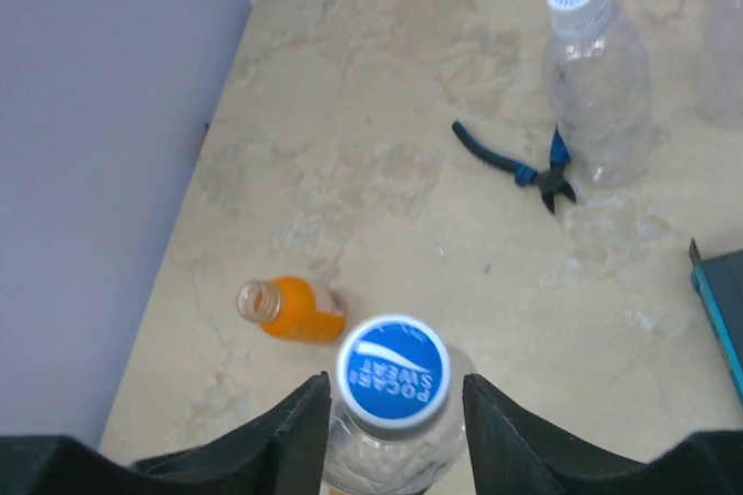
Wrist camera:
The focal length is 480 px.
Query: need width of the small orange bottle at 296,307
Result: 2.3 inches or so.
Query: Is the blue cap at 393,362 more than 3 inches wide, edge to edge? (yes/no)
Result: no
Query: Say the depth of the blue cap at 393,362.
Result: 4.9 inches.
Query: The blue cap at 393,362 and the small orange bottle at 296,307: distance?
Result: The distance is about 13.4 inches.
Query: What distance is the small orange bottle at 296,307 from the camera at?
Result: 17.8 inches from the camera.
